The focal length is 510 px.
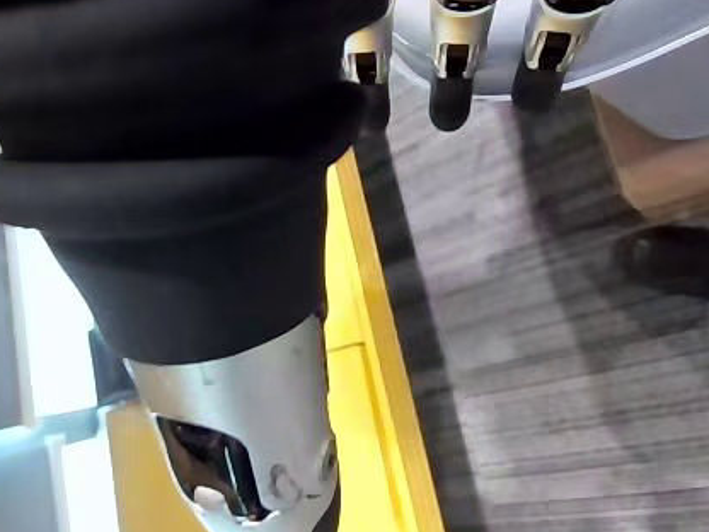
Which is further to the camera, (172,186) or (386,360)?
(386,360)

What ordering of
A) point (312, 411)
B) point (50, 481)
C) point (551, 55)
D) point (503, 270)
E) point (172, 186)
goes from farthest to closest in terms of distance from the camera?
1. point (50, 481)
2. point (503, 270)
3. point (551, 55)
4. point (312, 411)
5. point (172, 186)

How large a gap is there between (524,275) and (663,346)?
168 millimetres

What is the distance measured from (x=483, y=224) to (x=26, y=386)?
0.911m

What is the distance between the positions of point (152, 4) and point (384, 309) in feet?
1.735

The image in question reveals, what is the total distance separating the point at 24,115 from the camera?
4.7 cm

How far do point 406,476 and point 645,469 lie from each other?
27.3cm

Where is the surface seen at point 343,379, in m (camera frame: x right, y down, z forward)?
(-0.010, 0.111, 0.519)

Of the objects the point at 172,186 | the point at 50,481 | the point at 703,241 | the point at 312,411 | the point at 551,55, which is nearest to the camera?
the point at 172,186

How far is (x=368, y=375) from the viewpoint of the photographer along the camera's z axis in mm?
515

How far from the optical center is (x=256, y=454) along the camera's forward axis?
2.59 inches

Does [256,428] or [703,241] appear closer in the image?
[256,428]

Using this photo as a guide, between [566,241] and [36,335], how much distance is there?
1.003 meters

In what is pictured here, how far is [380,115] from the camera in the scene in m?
0.157

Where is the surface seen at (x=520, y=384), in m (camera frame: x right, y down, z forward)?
(0.205, 0.144, 0.637)

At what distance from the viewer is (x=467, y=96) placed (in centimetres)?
16.6

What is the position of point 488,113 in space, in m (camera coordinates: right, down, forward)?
(0.179, -0.204, 0.674)

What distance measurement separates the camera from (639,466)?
1.848 ft

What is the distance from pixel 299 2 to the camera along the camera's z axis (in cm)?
4.9

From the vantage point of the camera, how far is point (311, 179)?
5.7 centimetres

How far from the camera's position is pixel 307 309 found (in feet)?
0.212

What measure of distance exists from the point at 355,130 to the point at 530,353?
0.619m

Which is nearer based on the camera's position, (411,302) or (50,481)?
(411,302)
